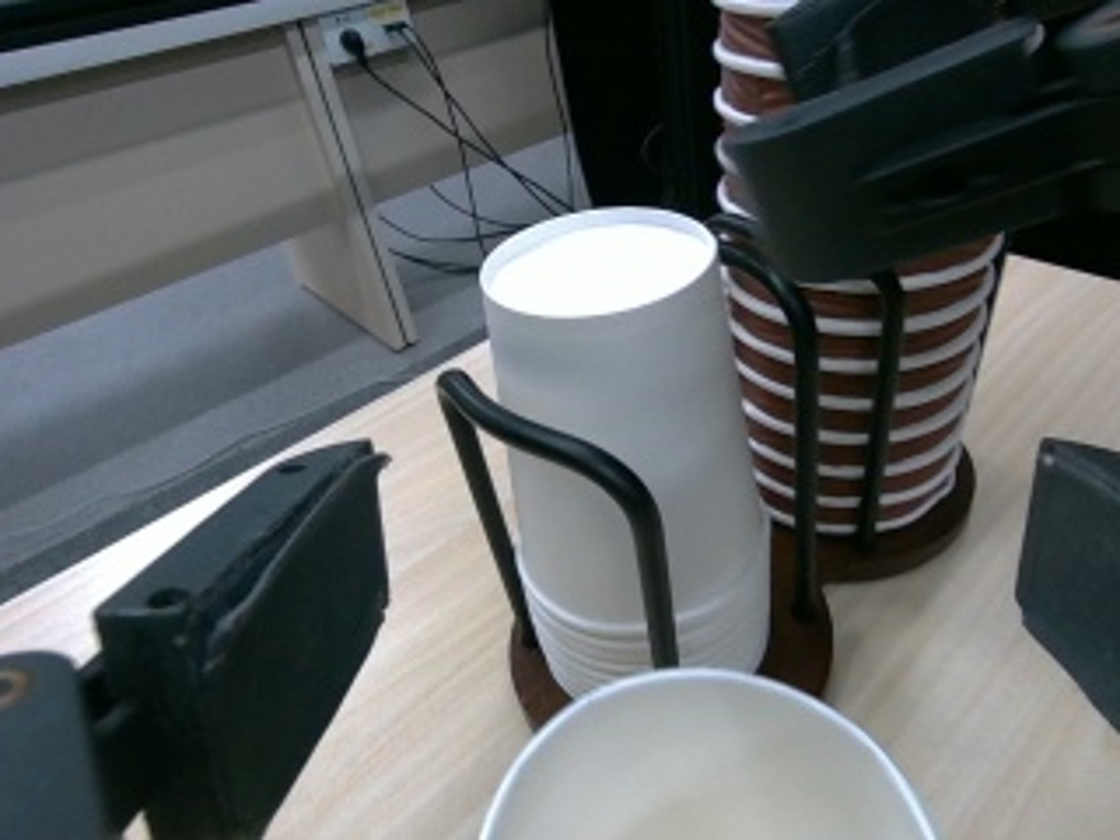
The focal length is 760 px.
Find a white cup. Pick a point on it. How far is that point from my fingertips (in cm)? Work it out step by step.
Where the fingertips would meet: at (708, 471), depth ~ 11.4 cm
White cup: at (698, 750), depth ~ 15.3 cm
Ahead = object depth - fingertip depth = 15.3 - 11.4 = 3.9 cm
Right of the fingertips ~ 0.1 cm
Down from the fingertips ~ 5.9 cm
Distance = sqrt(ahead**2 + right**2 + down**2) = sqrt(3.9**2 + 0.1**2 + 5.9**2) = 7.1 cm
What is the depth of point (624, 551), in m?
0.179
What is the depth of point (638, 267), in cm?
16.4
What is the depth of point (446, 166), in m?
1.543
